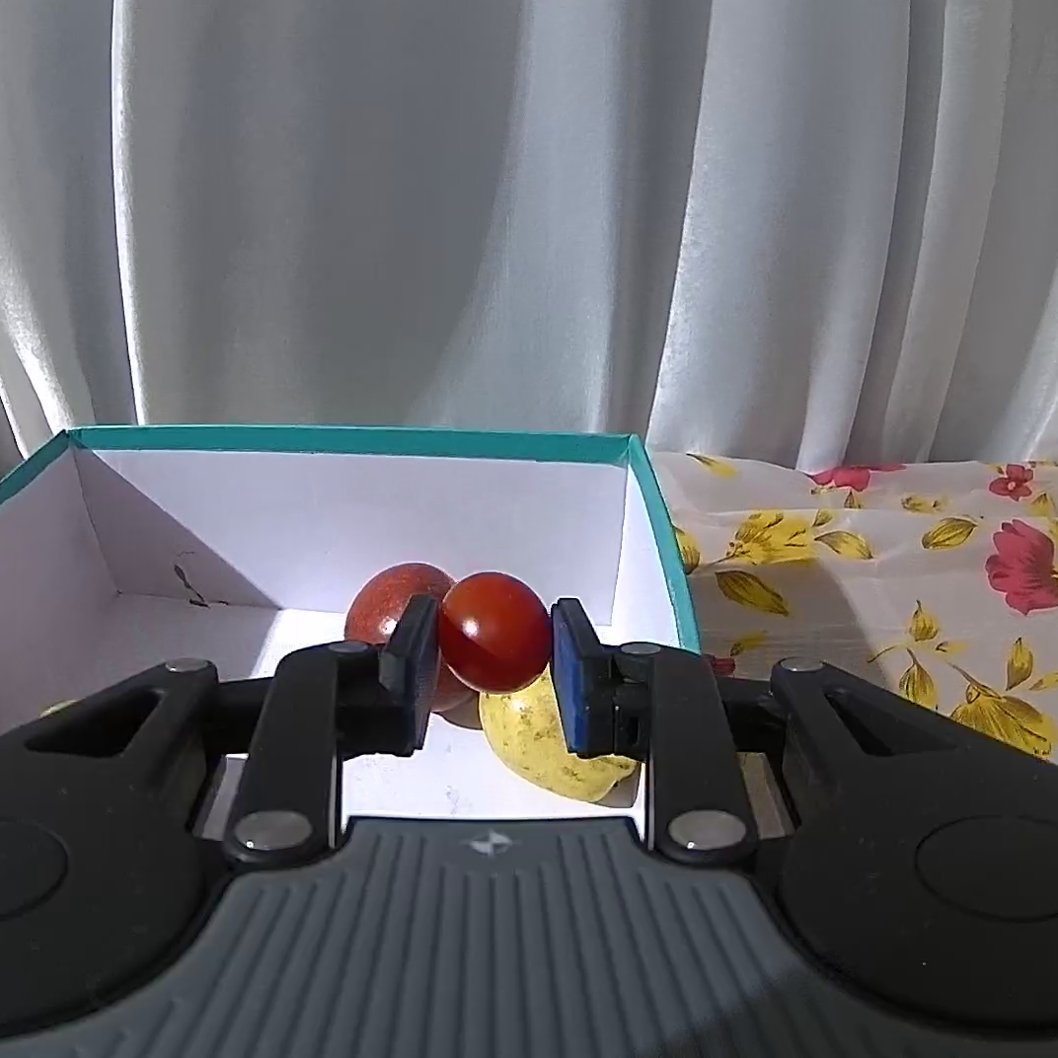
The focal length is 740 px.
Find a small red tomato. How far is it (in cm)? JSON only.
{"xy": [493, 632], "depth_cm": 12.7}
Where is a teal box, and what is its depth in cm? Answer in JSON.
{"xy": [132, 548], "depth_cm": 36.8}
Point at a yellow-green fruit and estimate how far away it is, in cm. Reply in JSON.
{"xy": [521, 721], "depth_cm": 25.5}
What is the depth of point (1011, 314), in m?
0.476
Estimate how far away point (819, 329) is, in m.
0.454
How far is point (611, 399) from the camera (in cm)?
48.8
